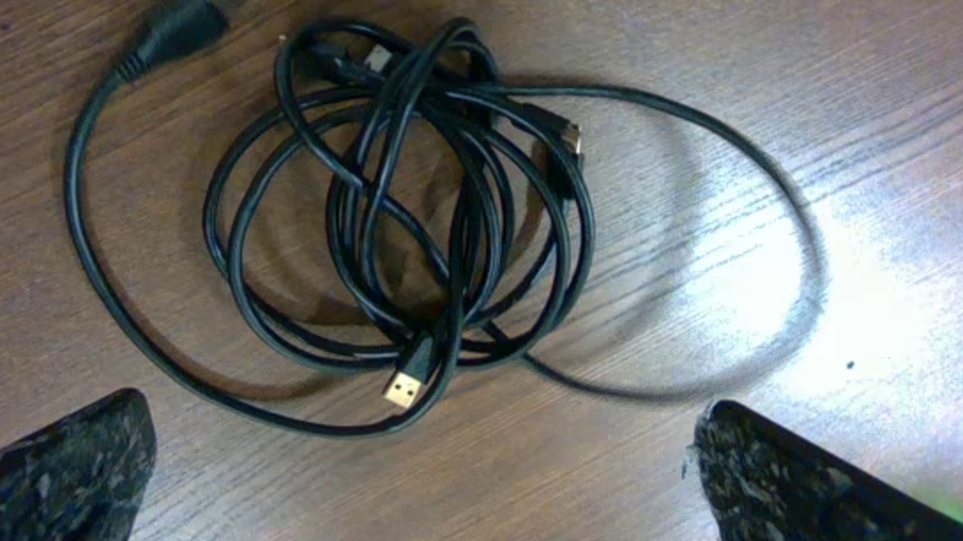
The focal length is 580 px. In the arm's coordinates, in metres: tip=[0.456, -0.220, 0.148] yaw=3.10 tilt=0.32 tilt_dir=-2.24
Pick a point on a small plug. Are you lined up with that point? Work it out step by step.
Small plug: pixel (188, 20)
Where the gripper would land: (371, 240)
Offset right in the image: about -0.066 m
Offset up in the image: about 0.083 m
Image right, in the arm's axes = (cos(yaw), sin(yaw)) = (cos(3.10), sin(3.10)) = (-0.999, 0.042)
Image up, in the arm's axes = (-sin(yaw), cos(yaw)) = (-0.042, -0.999)
Move = offset right * image right + offset up * image up = -0.066 * (-0.999, 0.042) + 0.083 * (-0.042, -0.999) = (0.062, -0.086) m
Target = tip + move = (0.456, -0.220) + (0.062, -0.086) = (0.518, -0.306) m
Length of the move = sqrt(0.062^2 + (-0.086)^2) = 0.106 m
Lined up (within 0.02 m)? 0.106 >= 0.02, so no
